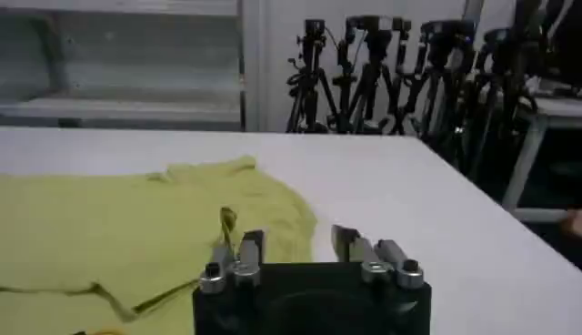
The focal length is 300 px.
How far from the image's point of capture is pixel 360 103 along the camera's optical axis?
49.54 inches

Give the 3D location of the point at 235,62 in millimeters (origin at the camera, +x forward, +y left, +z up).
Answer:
(1411, 276, 520)

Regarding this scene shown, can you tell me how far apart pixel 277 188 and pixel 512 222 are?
1.081ft

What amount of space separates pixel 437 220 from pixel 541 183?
1388mm

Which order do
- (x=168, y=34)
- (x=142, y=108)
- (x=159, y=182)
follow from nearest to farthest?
(x=159, y=182), (x=142, y=108), (x=168, y=34)

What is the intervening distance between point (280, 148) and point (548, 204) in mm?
1543

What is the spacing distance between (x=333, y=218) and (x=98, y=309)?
0.887 ft

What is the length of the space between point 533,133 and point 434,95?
41.8cm

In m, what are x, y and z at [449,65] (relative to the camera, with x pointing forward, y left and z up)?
(1.311, -0.680, 0.469)

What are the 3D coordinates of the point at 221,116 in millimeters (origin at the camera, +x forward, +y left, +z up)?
(1108, 270, 210)

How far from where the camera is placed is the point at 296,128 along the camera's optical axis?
1.233 m

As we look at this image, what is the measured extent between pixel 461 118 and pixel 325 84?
0.573 metres

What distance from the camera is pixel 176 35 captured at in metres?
1.364

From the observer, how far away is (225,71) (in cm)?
142.6

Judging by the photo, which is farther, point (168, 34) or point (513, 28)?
point (168, 34)

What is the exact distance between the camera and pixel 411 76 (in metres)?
1.361

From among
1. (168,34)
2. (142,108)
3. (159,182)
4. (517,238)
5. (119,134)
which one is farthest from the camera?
(168,34)

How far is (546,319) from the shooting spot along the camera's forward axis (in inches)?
10.49

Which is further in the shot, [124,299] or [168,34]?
[168,34]

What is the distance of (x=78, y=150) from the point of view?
0.587 metres

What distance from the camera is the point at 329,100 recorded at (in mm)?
1292

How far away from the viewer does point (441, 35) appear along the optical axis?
117.6cm

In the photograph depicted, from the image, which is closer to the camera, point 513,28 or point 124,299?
point 124,299
